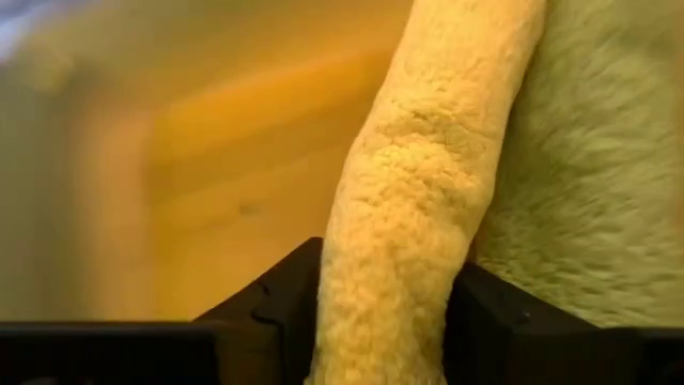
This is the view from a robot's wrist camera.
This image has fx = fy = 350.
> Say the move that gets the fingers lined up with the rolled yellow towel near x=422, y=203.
0.7 cm to the right, then 2.8 cm up.
